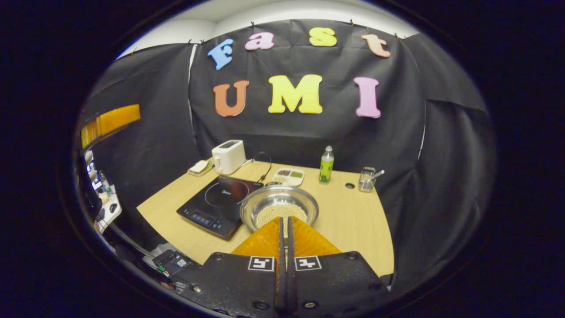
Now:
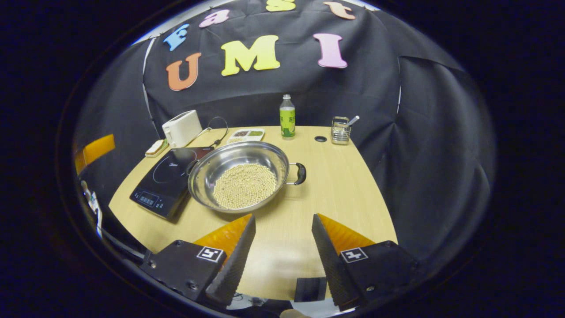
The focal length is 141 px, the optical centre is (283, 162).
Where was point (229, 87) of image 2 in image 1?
[274, 124]
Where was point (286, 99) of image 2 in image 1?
[328, 150]
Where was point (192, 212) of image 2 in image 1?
[244, 236]
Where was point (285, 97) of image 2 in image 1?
[327, 148]
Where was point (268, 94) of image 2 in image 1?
[309, 138]
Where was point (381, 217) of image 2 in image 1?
[384, 250]
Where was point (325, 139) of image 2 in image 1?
[353, 186]
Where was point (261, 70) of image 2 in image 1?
[305, 114]
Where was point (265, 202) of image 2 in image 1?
hidden
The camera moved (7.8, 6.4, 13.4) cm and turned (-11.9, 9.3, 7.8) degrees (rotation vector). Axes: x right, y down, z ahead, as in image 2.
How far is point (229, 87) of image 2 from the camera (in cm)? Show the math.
In image 1: (274, 124)
Lens distortion: too large to triangulate
Depth by eye: about 69.9 cm
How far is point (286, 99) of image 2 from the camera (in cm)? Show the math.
In image 1: (328, 150)
Lens distortion: too large to triangulate
Depth by eye: about 50.6 cm
